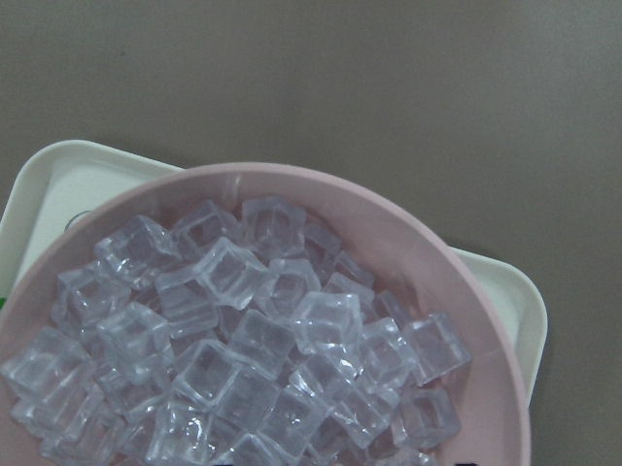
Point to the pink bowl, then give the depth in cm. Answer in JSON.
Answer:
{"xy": [491, 350], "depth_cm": 17.4}

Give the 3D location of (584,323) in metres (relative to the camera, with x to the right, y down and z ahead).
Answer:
(0.158, 0.051, 0.262)

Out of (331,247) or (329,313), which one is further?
(331,247)

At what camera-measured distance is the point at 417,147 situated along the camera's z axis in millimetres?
268

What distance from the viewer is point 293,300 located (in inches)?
7.68

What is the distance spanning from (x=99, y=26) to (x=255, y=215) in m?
0.18

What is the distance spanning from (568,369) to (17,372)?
0.27 m

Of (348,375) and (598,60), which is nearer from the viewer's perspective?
(348,375)

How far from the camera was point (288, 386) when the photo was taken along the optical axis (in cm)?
19.4

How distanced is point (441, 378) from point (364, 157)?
131 millimetres

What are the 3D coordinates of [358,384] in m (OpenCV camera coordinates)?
(0.020, 0.065, 0.197)

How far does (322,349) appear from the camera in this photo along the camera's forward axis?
0.635 ft

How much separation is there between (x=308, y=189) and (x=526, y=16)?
0.656 ft

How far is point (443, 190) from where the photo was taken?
0.27 metres

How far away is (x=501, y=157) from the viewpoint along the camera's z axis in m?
0.27

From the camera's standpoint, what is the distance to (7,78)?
0.27 m

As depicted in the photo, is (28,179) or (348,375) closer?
(348,375)

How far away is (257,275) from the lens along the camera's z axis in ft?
0.63
